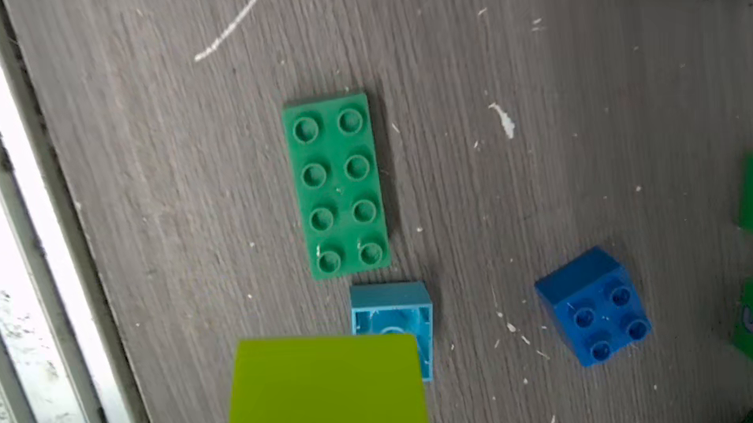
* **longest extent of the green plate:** 6 cm
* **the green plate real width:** 3 cm
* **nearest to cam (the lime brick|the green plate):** The lime brick
